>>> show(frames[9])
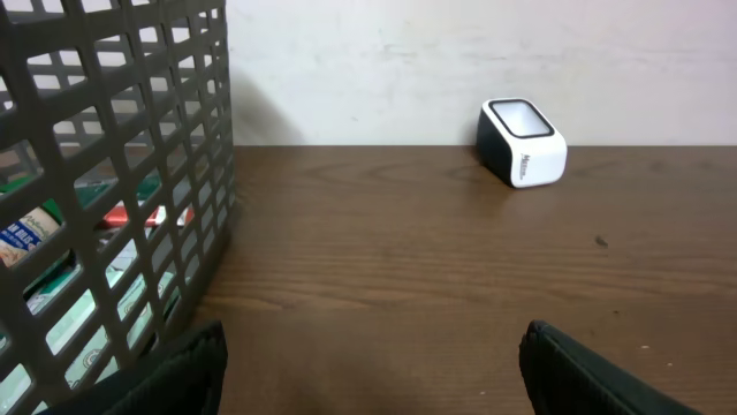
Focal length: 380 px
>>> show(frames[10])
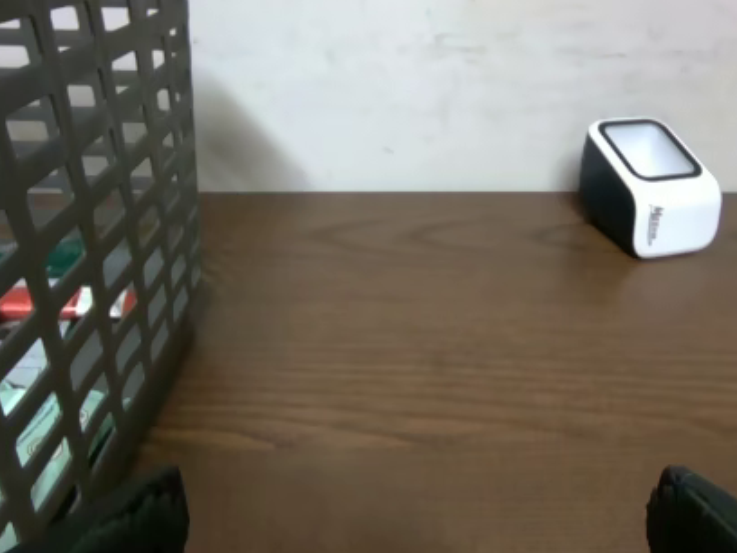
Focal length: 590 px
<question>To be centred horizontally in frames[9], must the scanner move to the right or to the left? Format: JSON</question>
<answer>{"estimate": "left"}</answer>
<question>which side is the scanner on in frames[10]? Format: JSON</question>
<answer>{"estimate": "right"}</answer>
